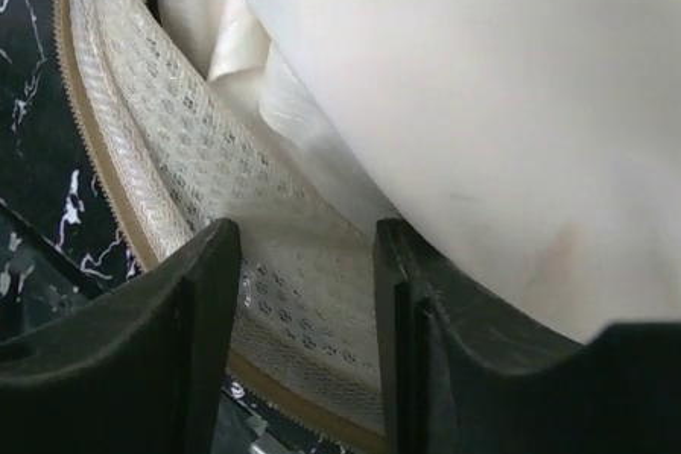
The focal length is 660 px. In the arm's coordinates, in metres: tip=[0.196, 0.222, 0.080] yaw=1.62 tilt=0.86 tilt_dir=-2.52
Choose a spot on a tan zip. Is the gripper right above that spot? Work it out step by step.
Tan zip: pixel (324, 422)
Where the gripper would land: (304, 231)
Gap right in the image ≈ 0.014 m
Gap up in the image ≈ -0.037 m
Image right, in the arm's axes = (cos(yaw), sin(yaw)) = (cos(1.62), sin(1.62)) = (-0.049, 0.999)
Image up, in the arm's axes = (-sin(yaw), cos(yaw)) = (-0.999, -0.049)
Move = gap right × image right + gap up × image up = 0.014 × (-0.049, 0.999) + (-0.037) × (-0.999, -0.049) = (0.036, 0.016) m
Target = tip + move = (0.196, 0.222) + (0.036, 0.016) = (0.232, 0.238) m
Distance to move = √(0.036² + 0.016²) = 0.039 m
Lined up (within 0.02 m)? 0.039 ≥ 0.02, so no
